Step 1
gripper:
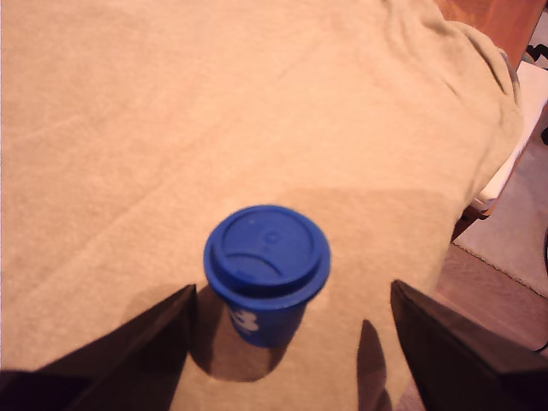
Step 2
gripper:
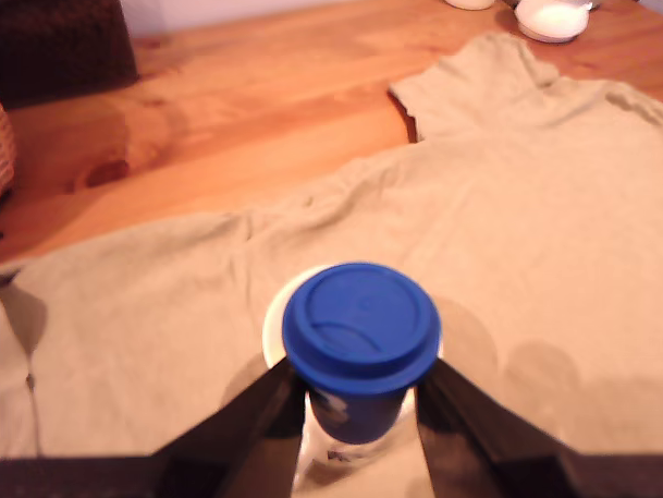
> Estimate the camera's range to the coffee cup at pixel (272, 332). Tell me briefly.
It's 22.6 centimetres away.
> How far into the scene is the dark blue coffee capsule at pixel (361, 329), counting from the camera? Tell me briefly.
About 10.5 centimetres from the camera.
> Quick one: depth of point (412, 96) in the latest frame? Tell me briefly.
Roughly 48.4 centimetres.
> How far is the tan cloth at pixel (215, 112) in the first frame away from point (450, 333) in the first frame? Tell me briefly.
The distance is about 14.6 centimetres.
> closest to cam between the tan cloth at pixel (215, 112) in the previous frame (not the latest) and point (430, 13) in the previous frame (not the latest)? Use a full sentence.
The tan cloth at pixel (215, 112) in the previous frame (not the latest) is closer to the camera.
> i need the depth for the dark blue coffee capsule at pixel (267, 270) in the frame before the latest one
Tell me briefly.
Roughly 9.8 centimetres.
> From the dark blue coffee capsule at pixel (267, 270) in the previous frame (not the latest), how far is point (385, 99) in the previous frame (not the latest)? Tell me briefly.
Roughly 15.9 centimetres in a straight line.
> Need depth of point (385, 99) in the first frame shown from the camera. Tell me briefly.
Around 22.1 centimetres.
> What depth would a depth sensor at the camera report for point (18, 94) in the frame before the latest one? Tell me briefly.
Maybe 17.4 centimetres.
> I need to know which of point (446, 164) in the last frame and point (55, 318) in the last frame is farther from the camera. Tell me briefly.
point (446, 164) in the last frame
